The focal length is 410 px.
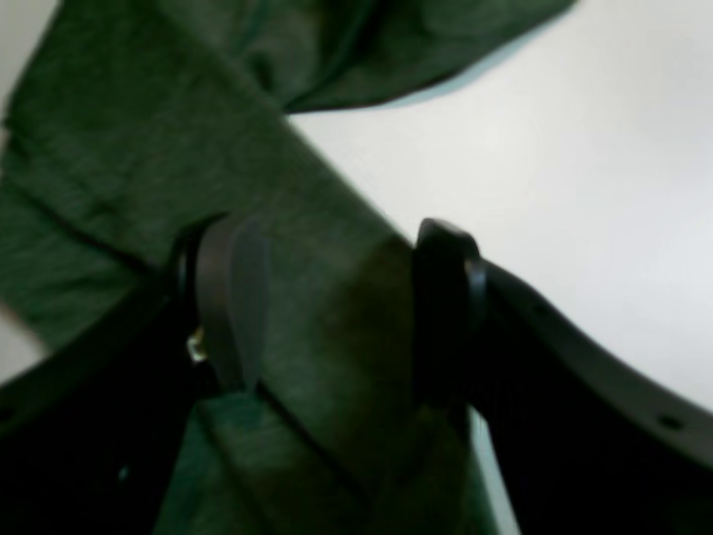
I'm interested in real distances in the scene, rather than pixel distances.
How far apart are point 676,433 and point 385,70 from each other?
4.69 inches

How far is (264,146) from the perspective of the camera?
0.133 m

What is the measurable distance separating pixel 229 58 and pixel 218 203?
51 millimetres

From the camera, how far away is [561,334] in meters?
0.070

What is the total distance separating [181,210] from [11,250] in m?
0.066

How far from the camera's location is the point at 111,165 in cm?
14.0

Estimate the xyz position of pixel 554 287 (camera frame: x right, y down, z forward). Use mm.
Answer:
(52, 5, 110)

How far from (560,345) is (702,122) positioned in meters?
0.092

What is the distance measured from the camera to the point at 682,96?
11.5 cm

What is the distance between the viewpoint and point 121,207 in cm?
13.7

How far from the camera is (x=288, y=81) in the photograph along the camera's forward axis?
137 millimetres

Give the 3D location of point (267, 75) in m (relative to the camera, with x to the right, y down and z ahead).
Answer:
(-0.031, -0.066, 0.138)

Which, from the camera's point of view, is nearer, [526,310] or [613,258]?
[526,310]

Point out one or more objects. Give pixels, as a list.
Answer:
- fabric [145, 141]

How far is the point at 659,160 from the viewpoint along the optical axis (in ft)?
0.369

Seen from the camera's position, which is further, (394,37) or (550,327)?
(394,37)

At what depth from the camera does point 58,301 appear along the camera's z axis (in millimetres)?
137
